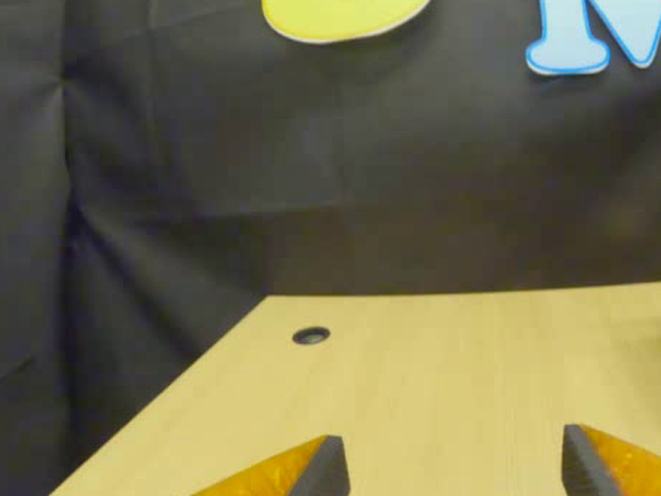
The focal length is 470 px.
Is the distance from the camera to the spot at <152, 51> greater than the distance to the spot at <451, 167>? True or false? True.
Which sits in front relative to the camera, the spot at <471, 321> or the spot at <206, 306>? The spot at <471, 321>.
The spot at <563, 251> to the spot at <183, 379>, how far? Roughly 625 mm.
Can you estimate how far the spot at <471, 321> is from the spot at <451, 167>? Roughly 275 mm.
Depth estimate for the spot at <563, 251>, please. Roughly 683 mm.
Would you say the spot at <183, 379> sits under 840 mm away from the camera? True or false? True.
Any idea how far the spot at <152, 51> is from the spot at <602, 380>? Roughly 996 mm.
